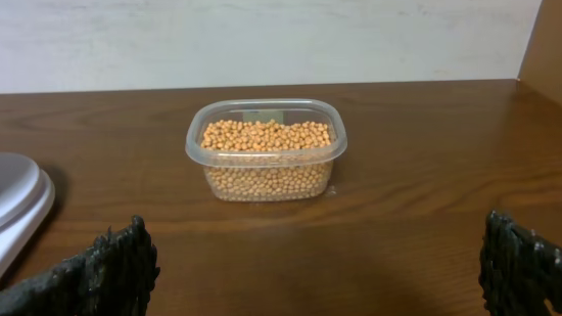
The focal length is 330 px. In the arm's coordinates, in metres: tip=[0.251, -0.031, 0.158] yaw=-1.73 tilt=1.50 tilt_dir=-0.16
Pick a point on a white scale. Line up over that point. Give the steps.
White scale: pixel (20, 185)
Spot straight below the gripper: below the image
Offset right in the image ≈ -0.273 m
Offset up in the image ≈ 0.180 m
Image right, in the arm's axes = (cos(yaw), sin(yaw)) = (cos(-1.73), sin(-1.73)) = (-0.159, -0.987)
Image up, in the arm's axes = (-sin(yaw), cos(yaw)) = (0.987, -0.159)
Move = offset right * image right + offset up * image up = -0.273 * (-0.159, -0.987) + 0.180 * (0.987, -0.159) = (0.221, 0.241) m
Goal = tip + move = (0.251, -0.031) + (0.221, 0.241) = (0.472, 0.210) m
Distance to move = sqrt(0.221^2 + 0.241^2) = 0.327 m
Lined up to begin with (within 0.02 m)? 0.327 >= 0.02, so no
